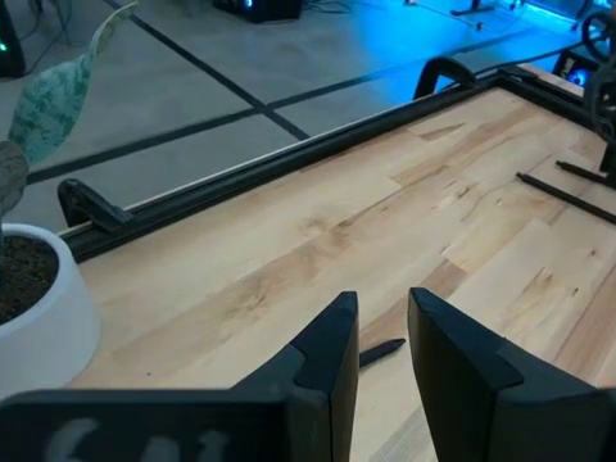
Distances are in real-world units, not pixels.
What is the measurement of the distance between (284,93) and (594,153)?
2.086 m

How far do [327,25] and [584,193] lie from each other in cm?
341.2

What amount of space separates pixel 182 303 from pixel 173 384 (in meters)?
0.068

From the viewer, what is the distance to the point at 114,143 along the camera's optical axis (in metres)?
1.948

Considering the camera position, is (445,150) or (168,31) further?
(168,31)

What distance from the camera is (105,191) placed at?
1.697m

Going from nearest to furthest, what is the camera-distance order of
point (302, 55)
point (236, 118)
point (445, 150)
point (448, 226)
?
1. point (448, 226)
2. point (445, 150)
3. point (236, 118)
4. point (302, 55)

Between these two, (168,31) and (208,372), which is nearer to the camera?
(208,372)

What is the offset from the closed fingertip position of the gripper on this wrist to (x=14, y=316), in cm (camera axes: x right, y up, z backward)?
(-18.4, -2.8, -13.8)

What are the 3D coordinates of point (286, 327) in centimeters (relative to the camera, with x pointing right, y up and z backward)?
(-1.6, -7.7, -33.4)

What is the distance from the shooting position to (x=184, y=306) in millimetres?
342

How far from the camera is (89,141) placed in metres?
1.937

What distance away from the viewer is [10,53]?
7.409 ft

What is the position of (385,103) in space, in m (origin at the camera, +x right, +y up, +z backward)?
(0.482, 0.788, -2.538)

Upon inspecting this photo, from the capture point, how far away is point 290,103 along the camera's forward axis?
2403 mm

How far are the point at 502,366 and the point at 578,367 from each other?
13.54 inches

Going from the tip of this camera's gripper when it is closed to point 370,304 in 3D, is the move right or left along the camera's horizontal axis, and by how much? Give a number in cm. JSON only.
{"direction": "right", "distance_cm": 3.5}

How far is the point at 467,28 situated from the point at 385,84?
1832mm

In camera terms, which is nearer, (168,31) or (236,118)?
(236,118)

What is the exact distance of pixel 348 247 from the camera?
1.334 ft

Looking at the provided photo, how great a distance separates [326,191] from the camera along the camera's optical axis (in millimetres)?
467

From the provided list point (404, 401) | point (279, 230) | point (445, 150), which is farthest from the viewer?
point (445, 150)

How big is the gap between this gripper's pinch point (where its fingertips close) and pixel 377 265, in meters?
0.289

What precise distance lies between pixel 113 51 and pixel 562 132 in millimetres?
2722

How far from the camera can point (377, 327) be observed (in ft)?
1.119

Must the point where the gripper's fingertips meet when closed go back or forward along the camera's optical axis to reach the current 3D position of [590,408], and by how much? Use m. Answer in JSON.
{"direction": "back", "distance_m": 0.072}

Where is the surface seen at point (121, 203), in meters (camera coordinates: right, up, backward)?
(-0.711, 0.106, -1.653)
